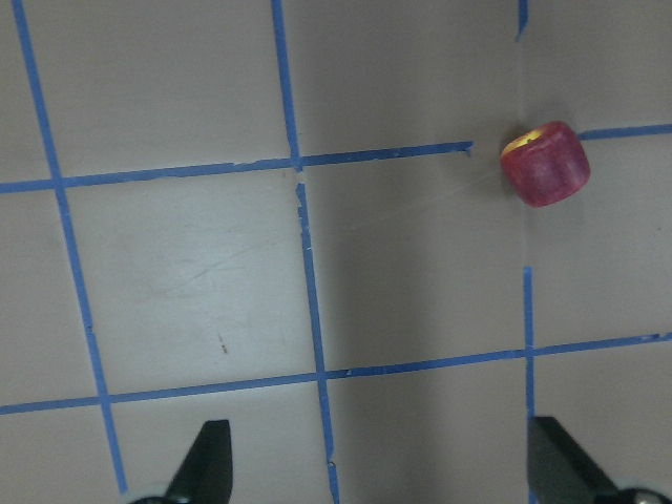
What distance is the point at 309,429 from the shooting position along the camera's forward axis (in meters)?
0.558

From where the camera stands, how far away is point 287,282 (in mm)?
522

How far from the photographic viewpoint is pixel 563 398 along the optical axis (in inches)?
22.54

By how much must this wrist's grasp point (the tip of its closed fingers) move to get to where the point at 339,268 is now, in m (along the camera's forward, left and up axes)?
(0.362, 0.012, 0.042)

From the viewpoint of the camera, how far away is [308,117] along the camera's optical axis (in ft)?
1.602

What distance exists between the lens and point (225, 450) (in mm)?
140

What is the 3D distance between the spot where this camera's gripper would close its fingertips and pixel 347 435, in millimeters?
430

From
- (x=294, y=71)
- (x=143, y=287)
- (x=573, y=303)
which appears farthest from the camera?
(x=573, y=303)

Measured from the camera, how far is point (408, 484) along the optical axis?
0.581 meters

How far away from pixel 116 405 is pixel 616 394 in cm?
57.7

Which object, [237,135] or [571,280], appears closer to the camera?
[237,135]

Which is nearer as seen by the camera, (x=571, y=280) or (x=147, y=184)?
(x=147, y=184)

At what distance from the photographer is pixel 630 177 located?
20.68 inches

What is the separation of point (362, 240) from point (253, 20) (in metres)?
0.241

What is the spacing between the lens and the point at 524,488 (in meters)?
0.593

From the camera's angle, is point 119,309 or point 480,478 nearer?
point 119,309

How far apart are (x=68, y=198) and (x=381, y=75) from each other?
33.7cm

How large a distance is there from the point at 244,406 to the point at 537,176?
15.42 inches

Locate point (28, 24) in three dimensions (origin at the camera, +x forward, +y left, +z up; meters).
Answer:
(0.453, 0.290, 0.215)

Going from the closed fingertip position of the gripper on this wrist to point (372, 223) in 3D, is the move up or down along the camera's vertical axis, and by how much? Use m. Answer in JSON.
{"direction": "up", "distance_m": 0.090}

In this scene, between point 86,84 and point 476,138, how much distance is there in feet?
1.277

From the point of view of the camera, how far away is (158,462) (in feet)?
1.815

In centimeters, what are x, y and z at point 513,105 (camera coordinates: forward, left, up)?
(50.1, -18.0, 15.3)

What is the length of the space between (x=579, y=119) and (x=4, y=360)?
659 mm

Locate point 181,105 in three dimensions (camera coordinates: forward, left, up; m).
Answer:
(0.478, 0.155, 0.146)

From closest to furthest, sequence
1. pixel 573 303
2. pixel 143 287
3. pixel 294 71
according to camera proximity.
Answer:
pixel 294 71 → pixel 143 287 → pixel 573 303

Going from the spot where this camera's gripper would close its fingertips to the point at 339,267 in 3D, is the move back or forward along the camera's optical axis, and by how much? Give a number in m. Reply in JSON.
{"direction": "forward", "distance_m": 0.362}
